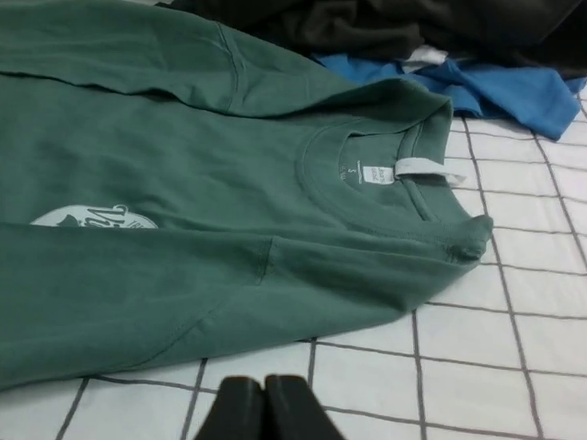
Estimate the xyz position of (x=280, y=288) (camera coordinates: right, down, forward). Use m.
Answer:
(-0.006, 0.035, 0.366)

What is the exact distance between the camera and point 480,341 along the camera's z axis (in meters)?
0.36

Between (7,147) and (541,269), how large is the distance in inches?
13.40

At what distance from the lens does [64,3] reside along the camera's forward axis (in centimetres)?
65.2

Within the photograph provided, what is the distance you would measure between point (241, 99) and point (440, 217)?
0.20 meters

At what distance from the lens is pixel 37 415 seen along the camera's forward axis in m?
0.29

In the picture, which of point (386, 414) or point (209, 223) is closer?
point (386, 414)

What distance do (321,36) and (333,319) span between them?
1.033ft

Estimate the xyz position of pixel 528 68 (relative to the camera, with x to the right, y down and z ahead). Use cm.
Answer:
(18.6, -12.1, 59.9)

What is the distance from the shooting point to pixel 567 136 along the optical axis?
555 mm

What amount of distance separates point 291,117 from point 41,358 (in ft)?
0.99

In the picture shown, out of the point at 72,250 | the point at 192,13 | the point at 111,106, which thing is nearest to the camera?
the point at 72,250

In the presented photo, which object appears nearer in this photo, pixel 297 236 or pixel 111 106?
pixel 297 236

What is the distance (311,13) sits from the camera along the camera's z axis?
0.60m

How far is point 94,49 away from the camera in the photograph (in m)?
0.63

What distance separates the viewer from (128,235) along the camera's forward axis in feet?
1.27

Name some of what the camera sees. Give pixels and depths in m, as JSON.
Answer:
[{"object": "shoulder", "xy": [335, 284], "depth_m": 0.372}]

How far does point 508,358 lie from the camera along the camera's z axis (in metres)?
0.35
